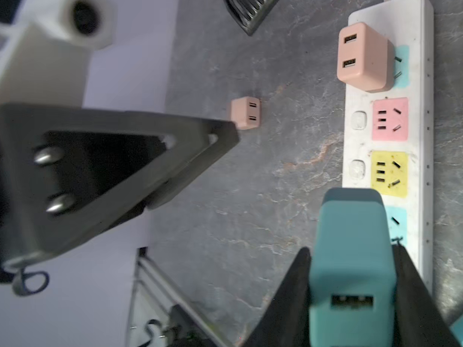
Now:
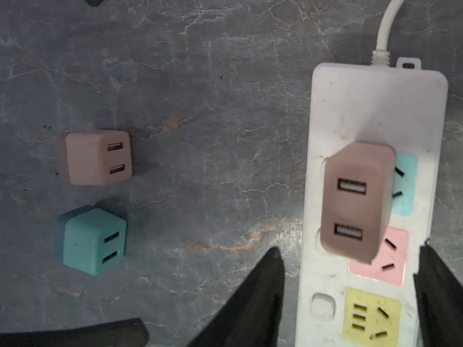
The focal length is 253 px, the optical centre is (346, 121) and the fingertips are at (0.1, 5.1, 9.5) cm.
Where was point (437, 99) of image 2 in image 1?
[416, 5]
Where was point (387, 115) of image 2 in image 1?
[388, 26]
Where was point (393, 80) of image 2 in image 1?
[390, 4]
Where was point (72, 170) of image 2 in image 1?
[232, 119]
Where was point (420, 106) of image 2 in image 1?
[407, 14]
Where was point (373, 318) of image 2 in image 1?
[389, 170]
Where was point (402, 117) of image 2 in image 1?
[397, 25]
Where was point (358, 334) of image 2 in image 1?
[380, 185]
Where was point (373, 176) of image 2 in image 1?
[360, 29]
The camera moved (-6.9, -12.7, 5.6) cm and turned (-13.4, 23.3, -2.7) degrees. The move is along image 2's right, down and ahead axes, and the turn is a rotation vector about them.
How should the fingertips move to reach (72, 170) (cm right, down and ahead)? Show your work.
Match in image 1: (232, 119)
Lens distortion: small
Without the rotation = (232, 119) rotated by (13.4, -23.3, 2.7) degrees = (62, 35)
Disparity in y = 35 - 170 = -135 px
Pixels from centre = 35 - 121 = -86 px
Depth = (focal length · move down - pixels from centre · move ahead) / disparity = (253 · (-12.7) - (-86) · 5.6) / (-135) = (-3213.1 - (-481.6)) / (-135) = -2731.5 / (-135) = 20.2 cm
Right of the camera ≈ -22.0 cm
Down from the camera ≈ 3.7 cm
Offset = (right, down, depth) - fingertips = (-22.0, 3.7, 20.2) - (0.1, 5.1, 9.5) = (-22.1, -1.4, 10.7) cm
Between the fingers? no
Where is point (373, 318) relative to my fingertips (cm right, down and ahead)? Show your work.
Match in image 1: (389, 170)
Lens distortion: small
Without the rotation = (389, 170) rotated by (13.4, -23.3, 2.7) degrees = (283, 109)
Disparity in y = 109 - 318 = -209 px
Pixels from centre = 109 - 121 = -12 px
Depth = (focal length · move down - pixels from centre · move ahead) / disparity = (253 · (-12.7) - (-12) · 5.6) / (-209) = (-3213.1 - (-67.2)) / (-209) = -3145.9 / (-209) = 15.1 cm
Right of the camera ≈ 1.6 cm
Down from the camera ≈ 11.0 cm
Offset = (right, down, depth) - fingertips = (1.6, 11.0, 15.1) - (0.1, 5.1, 9.5) = (1.5, 5.9, 5.6) cm
Between the fingers? no
